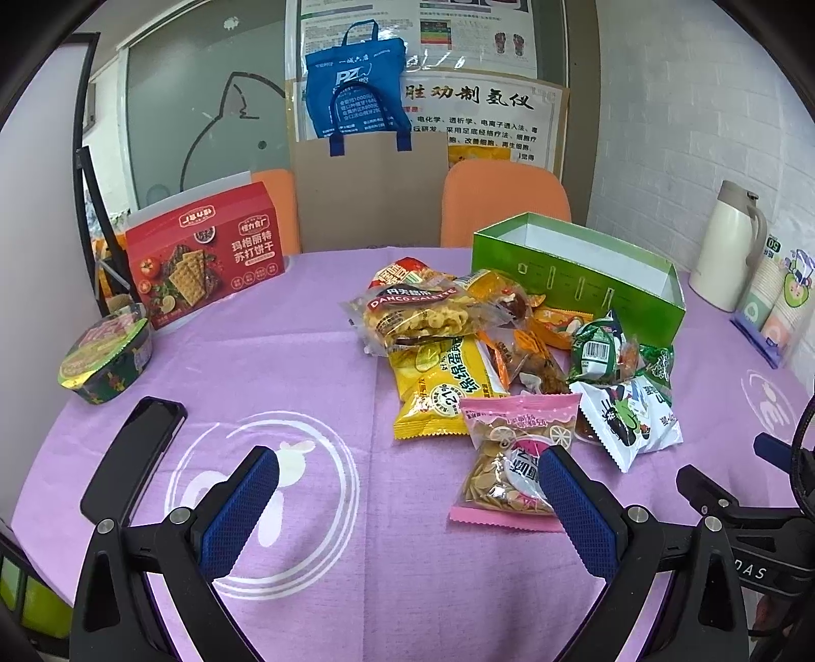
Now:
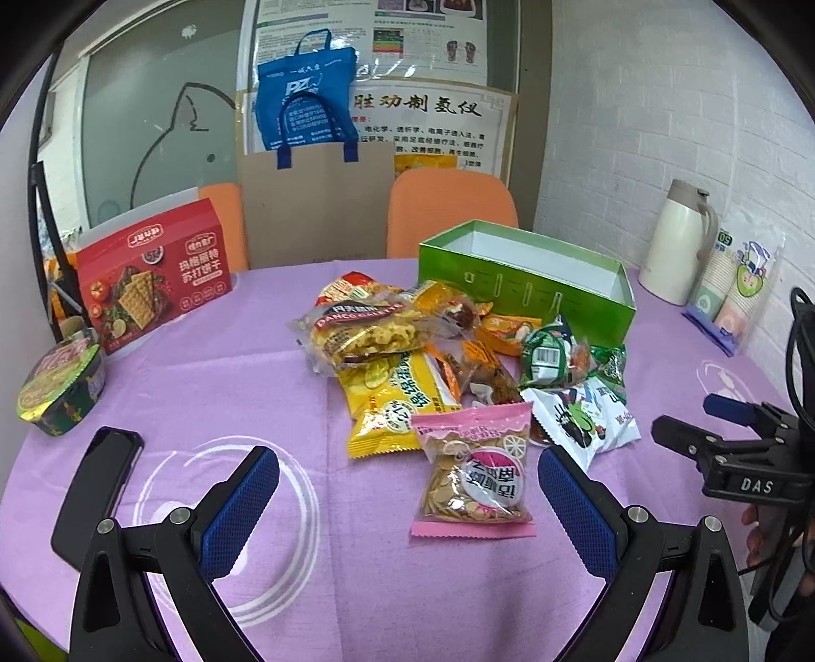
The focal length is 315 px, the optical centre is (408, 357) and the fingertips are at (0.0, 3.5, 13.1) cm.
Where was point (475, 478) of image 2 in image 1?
[518, 467]
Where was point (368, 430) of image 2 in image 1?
[416, 411]
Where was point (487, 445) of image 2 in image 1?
[533, 434]
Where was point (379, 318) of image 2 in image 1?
[432, 301]
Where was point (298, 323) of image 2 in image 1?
[351, 305]
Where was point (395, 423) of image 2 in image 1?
[442, 407]
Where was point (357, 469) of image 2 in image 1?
[402, 450]
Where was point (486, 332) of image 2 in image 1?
[537, 324]
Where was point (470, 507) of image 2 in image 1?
[511, 496]
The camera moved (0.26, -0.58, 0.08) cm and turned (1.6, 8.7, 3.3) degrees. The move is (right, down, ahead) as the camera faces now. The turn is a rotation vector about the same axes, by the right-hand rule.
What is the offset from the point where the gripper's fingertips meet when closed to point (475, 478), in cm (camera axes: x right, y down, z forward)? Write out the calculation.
Match in image 1: (518, 467)
Lens distortion: small
Without the rotation = (518, 467) rotated by (-1.6, -8.7, -3.3) degrees = (474, 467)
Disparity in y = 467 - 478 = -11 px
Pixels from centre = 467 - 357 = 110 px
Depth = (focal length * move down - pixels from centre * move ahead) / disparity = (315 * (-0.58) - 110 * 0.08) / (-11) = (-182.7 - 8.8) / (-11) = -191.5 / (-11) = 17.4 cm
Right of the camera ≈ 4.0 cm
Down from the camera ≈ 7.2 cm
Offset = (right, down, depth) - fingertips = (4.0, 7.2, 17.4) - (0.0, 3.5, 13.1) = (4.0, 3.7, 4.3) cm
Between the fingers? no
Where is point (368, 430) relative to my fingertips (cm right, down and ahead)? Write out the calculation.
Match in image 1: (416, 411)
Lens distortion: small
Without the rotation = (416, 411) rotated by (-1.6, -8.7, -3.3) degrees = (371, 421)
Disparity in y = 421 - 430 = -9 px, too small to triangulate
Depth ≈ 20.0 cm
Right of the camera = (x - centre x) * depth / focal length = (368 - 408) * 20.0 / 315 = -2.5 cm
Down from the camera = (y - centre y) * depth / focal length = (430 - 357) * 20.0 / 315 = 4.6 cm
Offset = (right, down, depth) - fingertips = (-2.5, 4.6, 20.0) - (0.0, 3.5, 13.1) = (-2.5, 1.1, 6.9) cm
Between the fingers? no
